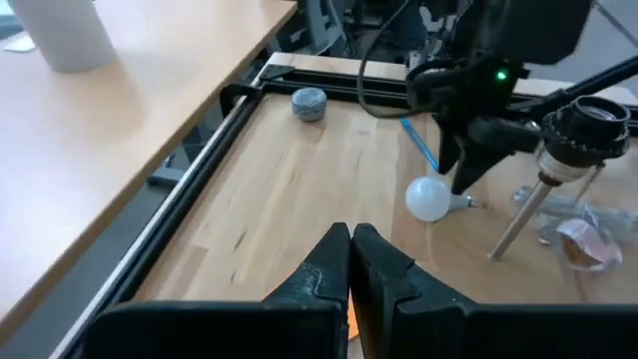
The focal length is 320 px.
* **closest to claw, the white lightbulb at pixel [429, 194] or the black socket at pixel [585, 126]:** The black socket.
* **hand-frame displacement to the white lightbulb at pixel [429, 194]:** Right by 12.7 cm; down by 10.1 cm; forward by 28.6 cm.
